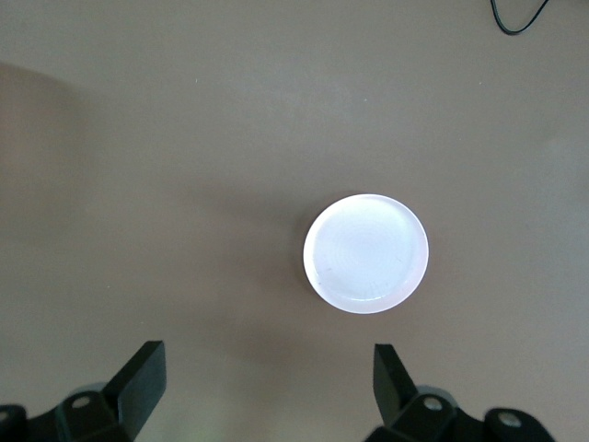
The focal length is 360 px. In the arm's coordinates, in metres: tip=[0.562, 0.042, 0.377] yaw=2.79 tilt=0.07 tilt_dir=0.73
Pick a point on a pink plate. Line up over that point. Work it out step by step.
Pink plate: pixel (365, 252)
Where the gripper would land: (295, 217)
Offset right in the image ≈ 0.107 m
Offset up in the image ≈ -0.056 m
Image right, in the arm's axes = (cos(yaw), sin(yaw)) = (cos(2.79), sin(2.79)) = (-0.939, 0.344)
Image up, in the arm's axes = (-sin(yaw), cos(yaw)) = (-0.344, -0.939)
Move = offset right × image right + offset up × image up = 0.107 × (-0.939, 0.344) + (-0.056) × (-0.344, -0.939) = (-0.081, 0.089) m
Target = tip + move = (0.562, 0.042) + (-0.081, 0.089) = (0.481, 0.131) m
Distance to move = √((-0.081)² + 0.089²) = 0.120 m
Lined up to begin with (within 0.02 m)? 0.120 ≥ 0.02, so no
